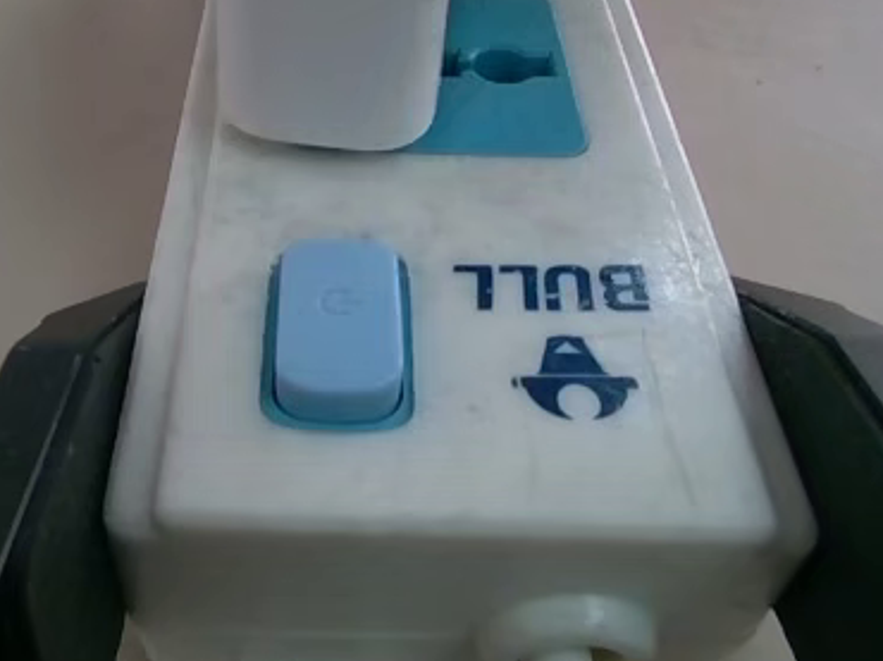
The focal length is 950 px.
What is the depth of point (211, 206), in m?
0.099
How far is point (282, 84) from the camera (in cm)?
9.8
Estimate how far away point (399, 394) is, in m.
0.082
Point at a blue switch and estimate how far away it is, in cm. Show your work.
Pixel: (337, 330)
Edges: (266, 334), (411, 334)
Size in the image = 411 - 266 = 145 px
Real size ≈ 1.3 cm
Depth = focal length * real size / size in the image = 950 * 1.3 / 145 = 8.5 cm
